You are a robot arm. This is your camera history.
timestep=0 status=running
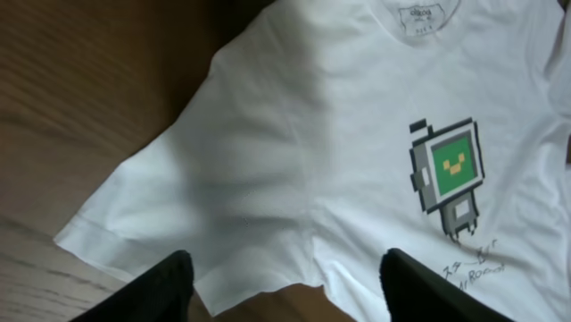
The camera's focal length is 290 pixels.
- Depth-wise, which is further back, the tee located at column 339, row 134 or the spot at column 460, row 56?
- The spot at column 460, row 56.
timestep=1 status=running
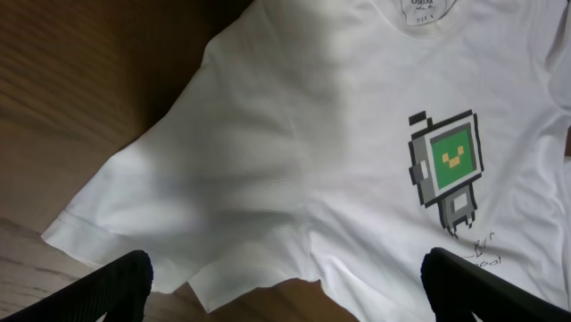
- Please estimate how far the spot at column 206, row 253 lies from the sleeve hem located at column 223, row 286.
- Approximately 3.2 centimetres.
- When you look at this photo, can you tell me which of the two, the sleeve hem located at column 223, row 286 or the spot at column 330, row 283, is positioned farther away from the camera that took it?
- The spot at column 330, row 283.
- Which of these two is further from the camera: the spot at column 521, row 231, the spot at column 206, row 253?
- The spot at column 521, row 231.
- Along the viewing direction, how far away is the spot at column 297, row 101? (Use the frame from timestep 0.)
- Approximately 25.5 centimetres.
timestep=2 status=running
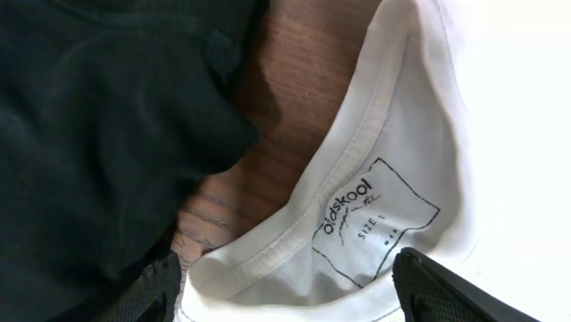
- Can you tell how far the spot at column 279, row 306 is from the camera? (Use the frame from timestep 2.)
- Approximately 13.3 centimetres.
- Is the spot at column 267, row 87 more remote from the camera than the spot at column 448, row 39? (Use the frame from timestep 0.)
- No.
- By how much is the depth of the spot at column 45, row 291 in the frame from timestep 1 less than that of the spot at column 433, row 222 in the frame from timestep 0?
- 13.3 centimetres.
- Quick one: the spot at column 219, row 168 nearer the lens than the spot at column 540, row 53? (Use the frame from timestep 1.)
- Yes.
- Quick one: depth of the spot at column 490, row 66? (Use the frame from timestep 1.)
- Approximately 34.1 centimetres.
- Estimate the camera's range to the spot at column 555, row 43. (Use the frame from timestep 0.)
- Approximately 40.0 centimetres.
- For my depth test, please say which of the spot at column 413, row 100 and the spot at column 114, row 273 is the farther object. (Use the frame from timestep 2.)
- The spot at column 413, row 100.
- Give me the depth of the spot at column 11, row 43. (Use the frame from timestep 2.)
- Approximately 11.7 centimetres.
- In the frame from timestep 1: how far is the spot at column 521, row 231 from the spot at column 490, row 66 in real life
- Approximately 22.1 centimetres.
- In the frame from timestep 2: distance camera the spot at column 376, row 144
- Approximately 14.7 centimetres.
